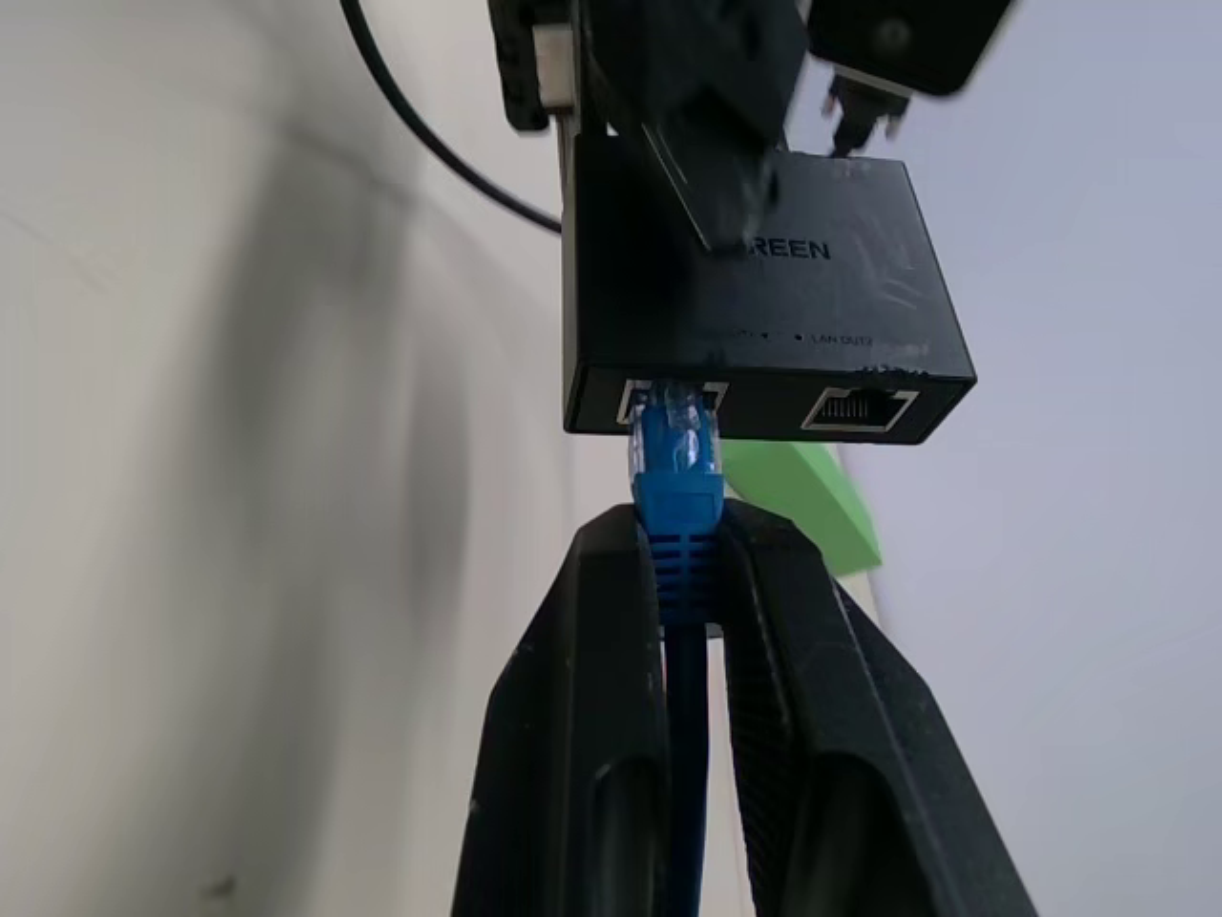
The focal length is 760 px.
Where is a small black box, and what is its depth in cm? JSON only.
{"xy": [821, 333], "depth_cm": 10.9}
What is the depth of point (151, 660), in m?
0.138
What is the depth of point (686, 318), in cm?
10.7
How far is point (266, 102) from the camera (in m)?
0.219
